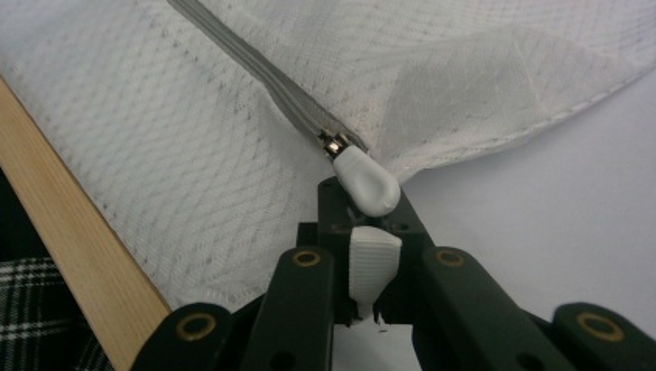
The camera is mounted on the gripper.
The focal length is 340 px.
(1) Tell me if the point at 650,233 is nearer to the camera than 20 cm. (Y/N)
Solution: Y
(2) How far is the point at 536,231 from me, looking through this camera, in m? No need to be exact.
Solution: 0.14 m
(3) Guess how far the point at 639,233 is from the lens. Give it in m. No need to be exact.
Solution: 0.13 m
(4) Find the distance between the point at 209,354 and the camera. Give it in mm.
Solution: 51 mm
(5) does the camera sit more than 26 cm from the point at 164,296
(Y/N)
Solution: N
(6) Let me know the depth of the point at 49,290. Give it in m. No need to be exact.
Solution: 0.18 m
